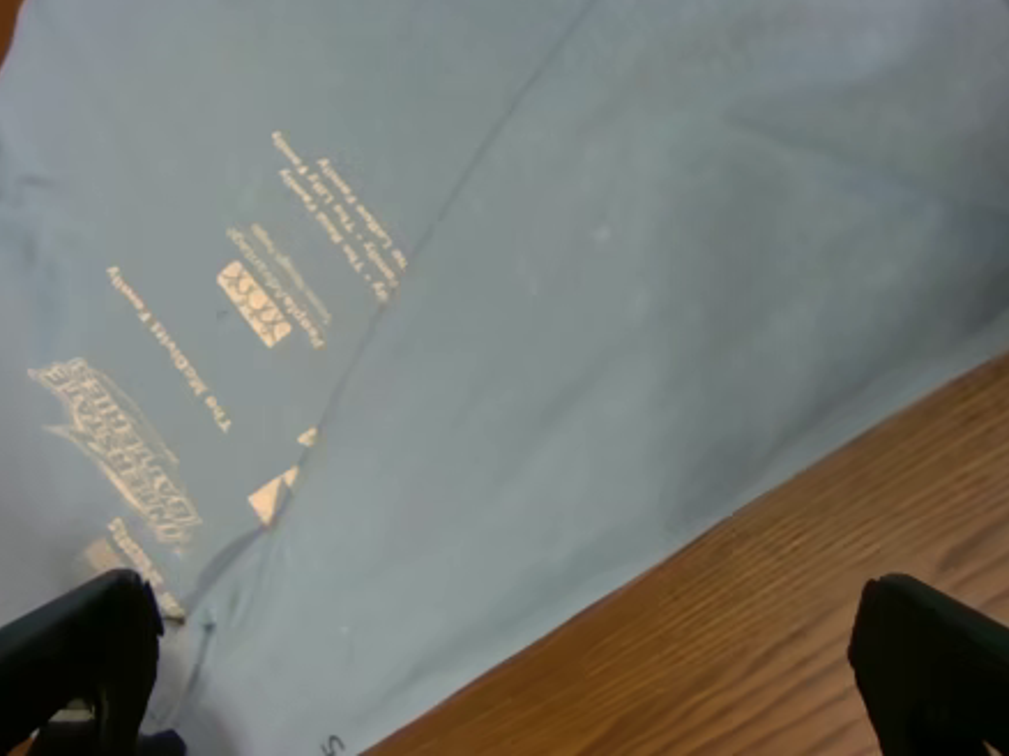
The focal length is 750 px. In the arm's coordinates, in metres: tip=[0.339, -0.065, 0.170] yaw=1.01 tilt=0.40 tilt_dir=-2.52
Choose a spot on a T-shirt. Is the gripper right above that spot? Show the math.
T-shirt: at (431, 238)
Going straight down, the gripper lands at: (701, 307)
Error right in the image ~ -0.103 m
Error up in the image ~ 0.018 m
Image right, in the arm's axes = (cos(yaw), sin(yaw)) = (cos(1.01), sin(1.01)) = (0.532, 0.847)
Image up, in the arm's axes = (-sin(yaw), cos(yaw)) = (-0.847, 0.532)
Move = error right * image right + error up * image up = -0.103 * (0.532, 0.847) + 0.018 * (-0.847, 0.532) = (-0.070, -0.078) m
Goal = tip + move = (0.339, -0.065) + (-0.070, -0.078) = (0.269, -0.143) m
Length of the move = sqrt((-0.070)**2 + (-0.078)**2) = 0.105 m
Lined up (within 0.02 m)? 0.105 >= 0.02, so no
